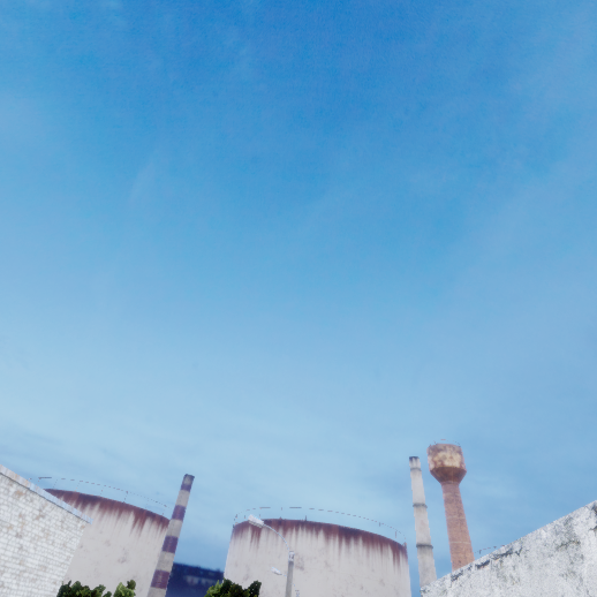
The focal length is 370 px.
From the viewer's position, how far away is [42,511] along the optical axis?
24319 millimetres

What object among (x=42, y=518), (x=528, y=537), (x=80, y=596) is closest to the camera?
(x=528, y=537)

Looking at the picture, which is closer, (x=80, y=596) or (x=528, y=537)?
(x=528, y=537)

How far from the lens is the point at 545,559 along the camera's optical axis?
7.22 m

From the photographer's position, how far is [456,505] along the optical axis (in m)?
75.3

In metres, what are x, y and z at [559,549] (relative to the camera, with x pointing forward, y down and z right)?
(6.86, 4.65, 4.74)

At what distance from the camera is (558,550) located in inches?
271

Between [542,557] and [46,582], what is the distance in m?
33.0

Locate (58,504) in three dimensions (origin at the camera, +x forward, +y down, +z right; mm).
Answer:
(25508, 15298, -17781)

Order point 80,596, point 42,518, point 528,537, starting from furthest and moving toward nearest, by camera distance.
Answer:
point 80,596 → point 42,518 → point 528,537

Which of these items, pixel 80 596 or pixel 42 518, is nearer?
pixel 42 518

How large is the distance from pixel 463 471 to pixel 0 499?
8307 cm

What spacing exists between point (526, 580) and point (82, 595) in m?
54.0

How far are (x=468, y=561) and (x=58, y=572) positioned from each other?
7104 cm

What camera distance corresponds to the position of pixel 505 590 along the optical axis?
8555mm

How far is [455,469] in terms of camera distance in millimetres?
78911

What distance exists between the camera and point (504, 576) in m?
8.65

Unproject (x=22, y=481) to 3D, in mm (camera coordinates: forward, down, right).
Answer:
(22246, 11901, -17855)

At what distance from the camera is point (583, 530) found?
6.31 metres

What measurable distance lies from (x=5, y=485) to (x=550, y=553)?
91.1ft

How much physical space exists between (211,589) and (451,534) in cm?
4975

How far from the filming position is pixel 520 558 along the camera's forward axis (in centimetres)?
807
